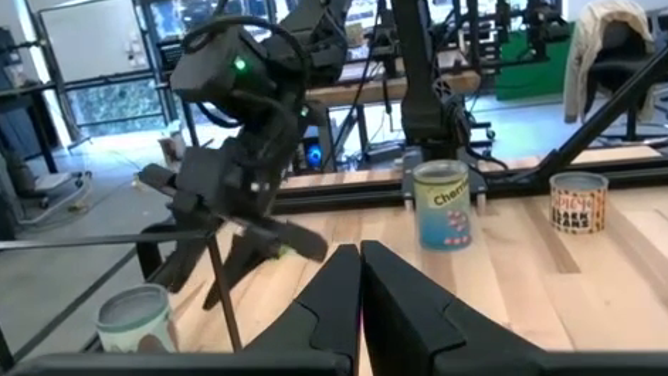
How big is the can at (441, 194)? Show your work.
Actual size: about 11.1 cm
Endpoints: (439, 160), (445, 249)
Size in the image = sqrt((445 - 439)^2 + (249 - 160)^2) = 89 px
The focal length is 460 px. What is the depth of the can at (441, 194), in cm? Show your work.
Depth = focal length * actual size / size in the image = 460 * 11.1 / 89 = 57.4 cm
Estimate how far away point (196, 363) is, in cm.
3.5
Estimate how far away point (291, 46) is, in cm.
40.8
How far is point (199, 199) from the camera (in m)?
0.390
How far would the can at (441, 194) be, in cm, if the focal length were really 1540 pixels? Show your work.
Depth = focal length * actual size / size in the image = 1540 * 11.1 / 89 = 192.1 cm
